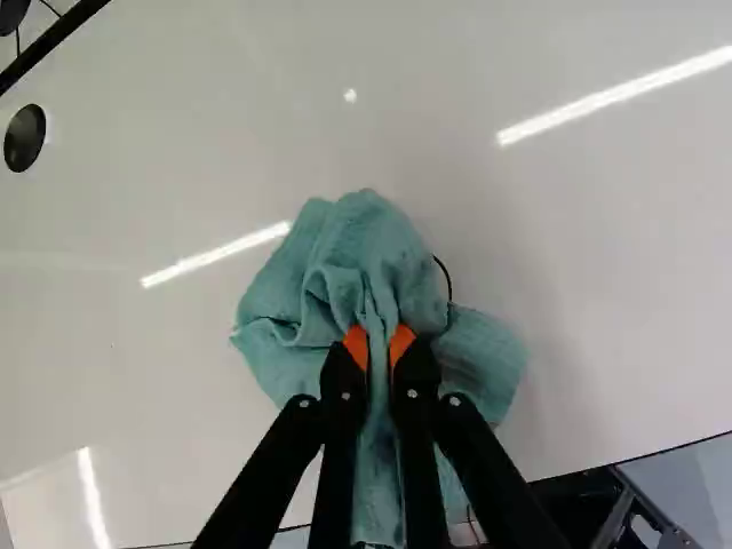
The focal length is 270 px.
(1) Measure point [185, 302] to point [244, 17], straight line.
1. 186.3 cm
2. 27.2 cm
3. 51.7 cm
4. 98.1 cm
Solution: 2. 27.2 cm
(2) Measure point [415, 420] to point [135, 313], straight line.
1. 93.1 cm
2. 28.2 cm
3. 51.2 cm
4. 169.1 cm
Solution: 2. 28.2 cm
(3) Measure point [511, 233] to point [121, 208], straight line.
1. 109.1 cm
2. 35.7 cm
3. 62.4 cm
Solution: 2. 35.7 cm
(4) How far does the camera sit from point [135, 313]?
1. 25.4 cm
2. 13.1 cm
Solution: 1. 25.4 cm
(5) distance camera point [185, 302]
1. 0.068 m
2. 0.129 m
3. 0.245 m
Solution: 3. 0.245 m
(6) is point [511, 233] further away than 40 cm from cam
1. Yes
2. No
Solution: 2. No
